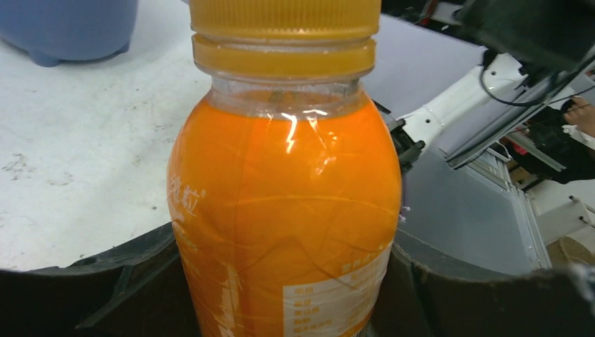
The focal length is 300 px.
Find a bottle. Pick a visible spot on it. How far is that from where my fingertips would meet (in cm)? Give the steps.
Where the fingertips would meet: at (285, 206), depth: about 14.9 cm
Bottle: at (283, 172), depth: about 5.9 cm
Ahead = object depth - fingertip depth = 5.9 - 14.9 = -9.0 cm
Right of the fingertips: about 0.3 cm
Down from the fingertips: about -1.7 cm
Straight-line distance = sqrt(ahead^2 + right^2 + down^2) = sqrt((-9.0)^2 + 0.3^2 + (-1.7)^2) = 9.2 cm
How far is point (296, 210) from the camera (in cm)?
6.0
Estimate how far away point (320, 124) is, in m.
0.061
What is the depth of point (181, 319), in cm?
9.8
